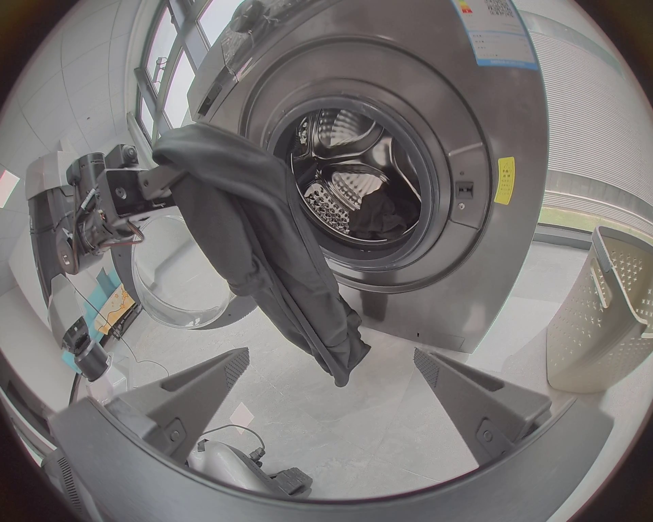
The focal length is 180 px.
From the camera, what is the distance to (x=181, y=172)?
0.12m

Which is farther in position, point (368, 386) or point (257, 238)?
point (368, 386)

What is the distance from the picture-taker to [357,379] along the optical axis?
466 millimetres

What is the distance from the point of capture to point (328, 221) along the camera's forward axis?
47.5 centimetres

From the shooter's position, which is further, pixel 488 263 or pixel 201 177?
pixel 488 263

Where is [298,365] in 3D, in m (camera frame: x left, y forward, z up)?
(0.103, 0.564, -0.374)

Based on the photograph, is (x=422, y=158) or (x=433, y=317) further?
(x=433, y=317)

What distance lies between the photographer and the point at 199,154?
11.1 centimetres

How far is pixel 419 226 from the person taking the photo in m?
0.24

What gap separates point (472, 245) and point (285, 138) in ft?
1.14

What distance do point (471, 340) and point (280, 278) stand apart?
1.545 ft

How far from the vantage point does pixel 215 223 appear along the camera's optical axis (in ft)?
0.47

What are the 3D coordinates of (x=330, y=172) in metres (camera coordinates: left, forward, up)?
(-0.010, 0.596, 0.316)

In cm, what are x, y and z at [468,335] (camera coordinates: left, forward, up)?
(-33.6, 33.2, -18.1)

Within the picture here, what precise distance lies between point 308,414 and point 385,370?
10.64 inches

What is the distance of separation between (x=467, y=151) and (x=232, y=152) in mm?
236

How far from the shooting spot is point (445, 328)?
1.175ft

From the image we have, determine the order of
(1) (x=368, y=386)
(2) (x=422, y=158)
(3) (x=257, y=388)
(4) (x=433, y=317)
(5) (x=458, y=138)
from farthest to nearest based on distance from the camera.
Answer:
1. (3) (x=257, y=388)
2. (1) (x=368, y=386)
3. (4) (x=433, y=317)
4. (2) (x=422, y=158)
5. (5) (x=458, y=138)

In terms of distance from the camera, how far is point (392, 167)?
1.476 ft

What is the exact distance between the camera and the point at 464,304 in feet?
0.92

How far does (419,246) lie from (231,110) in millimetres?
423

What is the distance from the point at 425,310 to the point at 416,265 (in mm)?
132

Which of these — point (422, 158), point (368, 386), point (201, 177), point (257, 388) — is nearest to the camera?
point (201, 177)
